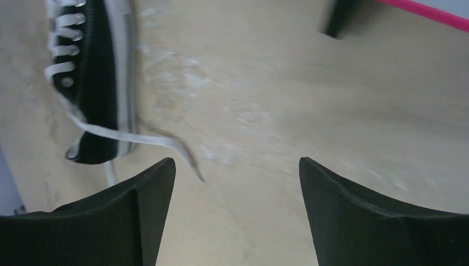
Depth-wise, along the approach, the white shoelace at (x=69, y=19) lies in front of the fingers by 14.5 cm.
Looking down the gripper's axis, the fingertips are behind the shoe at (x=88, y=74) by 11.8 cm.
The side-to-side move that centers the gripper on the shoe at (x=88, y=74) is 15.0 cm to the left.
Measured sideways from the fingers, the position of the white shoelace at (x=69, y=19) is 15.9 cm to the left.
